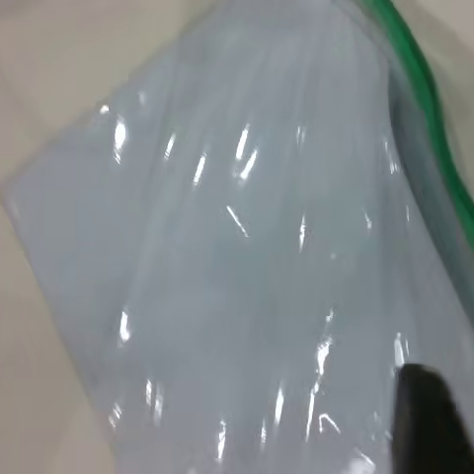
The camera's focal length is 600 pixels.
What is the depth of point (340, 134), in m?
0.287
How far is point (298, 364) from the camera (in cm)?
26.7
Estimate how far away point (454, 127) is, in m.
0.267
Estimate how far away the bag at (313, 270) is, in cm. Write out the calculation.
Physical size ≈ 21.3 cm
Edge pixels: (77, 372), (472, 203)
Size in the image = sqrt((472 - 77)^2 + (372 - 203)^2) = 430 px
Depth = focal length * physical size / size in the image = 600 * 21.3 / 430 = 29.7 cm
